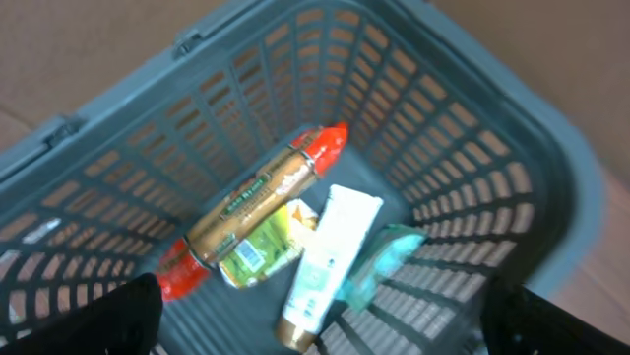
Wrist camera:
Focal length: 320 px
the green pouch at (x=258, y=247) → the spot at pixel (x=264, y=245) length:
8 mm
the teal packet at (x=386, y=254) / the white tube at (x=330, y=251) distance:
71 mm
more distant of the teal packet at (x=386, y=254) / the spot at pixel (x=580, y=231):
The teal packet at (x=386, y=254)
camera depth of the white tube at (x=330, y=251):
408 mm
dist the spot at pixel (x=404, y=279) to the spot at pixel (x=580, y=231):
179 mm
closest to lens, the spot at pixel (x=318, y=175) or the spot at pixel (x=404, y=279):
The spot at pixel (x=404, y=279)
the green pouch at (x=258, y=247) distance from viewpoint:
391 mm
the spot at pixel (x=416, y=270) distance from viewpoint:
341 mm
